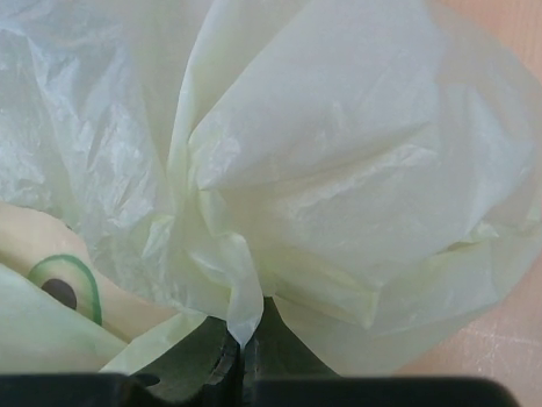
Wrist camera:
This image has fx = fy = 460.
Q1. How far is the bag @ (332, 151) away from the surface at (161, 15)?
A1. Around 87 millimeters

Q2. What's the distance to the bag @ (332, 151) from the camera position?
A2. Around 168 millimeters

Q3. How far is the surface at (481, 352) from me, looking through this camera?
A3. Around 181 millimeters

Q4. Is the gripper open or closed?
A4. The gripper's fingers are closed together.

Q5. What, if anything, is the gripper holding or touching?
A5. It is pinching a fold of the pale, thin plastic bag.

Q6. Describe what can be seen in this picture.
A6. A pale, crinkled, translucent plastic bag fills most of the view above a wood-toned surface, with a picture of an avocado half at the left and dark gripper fingers at the bottom.

